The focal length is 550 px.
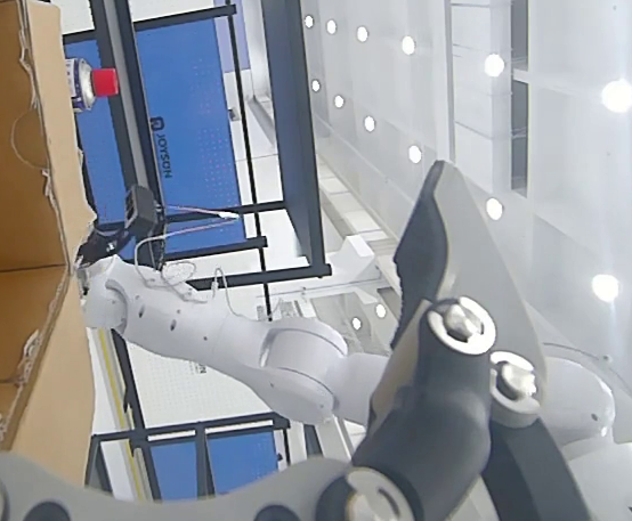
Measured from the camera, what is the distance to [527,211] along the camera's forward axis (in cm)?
583.5

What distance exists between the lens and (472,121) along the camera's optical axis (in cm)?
598.4

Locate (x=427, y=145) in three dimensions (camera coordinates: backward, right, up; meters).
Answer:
(-6.553, 1.251, 1.301)

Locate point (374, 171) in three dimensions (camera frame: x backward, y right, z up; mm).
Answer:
(-7199, 739, 1111)

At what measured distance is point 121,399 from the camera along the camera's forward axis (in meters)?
3.533

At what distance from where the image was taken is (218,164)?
328.3 centimetres

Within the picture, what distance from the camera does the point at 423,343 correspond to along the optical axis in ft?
0.297

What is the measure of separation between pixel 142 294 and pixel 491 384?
0.710 m

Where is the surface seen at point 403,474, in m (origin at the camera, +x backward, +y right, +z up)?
(-0.076, 0.010, -0.025)

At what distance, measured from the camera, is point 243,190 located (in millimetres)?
3508

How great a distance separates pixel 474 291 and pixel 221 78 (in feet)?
10.351

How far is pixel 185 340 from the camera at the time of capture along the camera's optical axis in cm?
77.1

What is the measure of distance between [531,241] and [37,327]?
5.991m

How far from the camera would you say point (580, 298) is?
18.703ft

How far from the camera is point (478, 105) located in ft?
19.251

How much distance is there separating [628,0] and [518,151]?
5.518 ft

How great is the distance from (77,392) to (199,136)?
9.594ft

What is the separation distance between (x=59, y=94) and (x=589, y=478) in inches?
20.89
